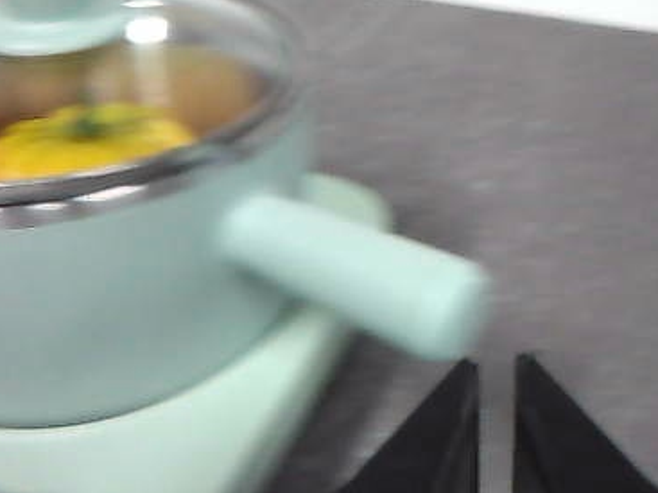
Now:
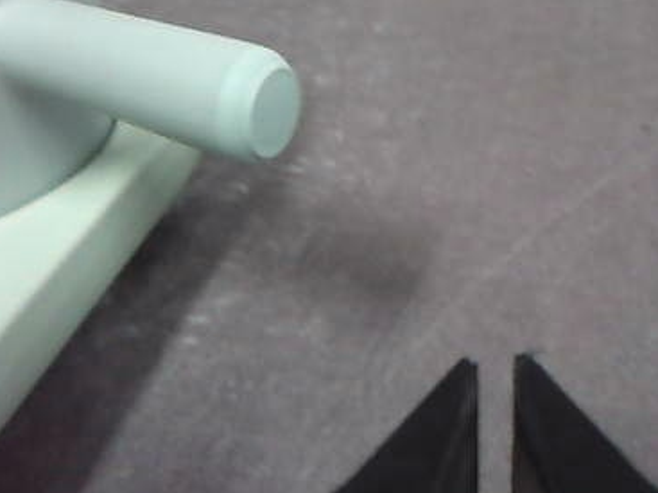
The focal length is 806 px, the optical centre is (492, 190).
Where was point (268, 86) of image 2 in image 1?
[455, 301]
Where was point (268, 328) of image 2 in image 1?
hidden
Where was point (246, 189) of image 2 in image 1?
hidden
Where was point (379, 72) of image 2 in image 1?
[534, 178]
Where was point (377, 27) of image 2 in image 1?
[533, 126]
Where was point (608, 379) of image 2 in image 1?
out of view
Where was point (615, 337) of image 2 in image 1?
out of view
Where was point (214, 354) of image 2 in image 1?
hidden
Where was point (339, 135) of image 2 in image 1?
[497, 249]
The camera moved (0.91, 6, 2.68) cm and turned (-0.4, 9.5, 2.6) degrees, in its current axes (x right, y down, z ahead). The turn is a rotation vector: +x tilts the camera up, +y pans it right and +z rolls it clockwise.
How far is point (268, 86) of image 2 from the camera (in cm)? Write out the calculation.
Match in image 1: (455, 301)
Lens distortion: small
With the camera's turn undone = (455, 301) rotated by (0.4, -9.5, -2.6) degrees = (324, 302)
Parallax in y = 302 - 86 = 216 px
Pixels from centre = 302 - 190 = 112 px
Depth = (focal length * move down - pixels from centre * move ahead) / parallax = (806 * 6 - 112 * 2.68) / 216 = (4836 - 300.16) / 216 = 4535.84 / 216 = 21.0 cm
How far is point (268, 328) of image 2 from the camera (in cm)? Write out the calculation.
Match in image 1: hidden, so can't triangulate
Depth by eye: about 30.0 cm
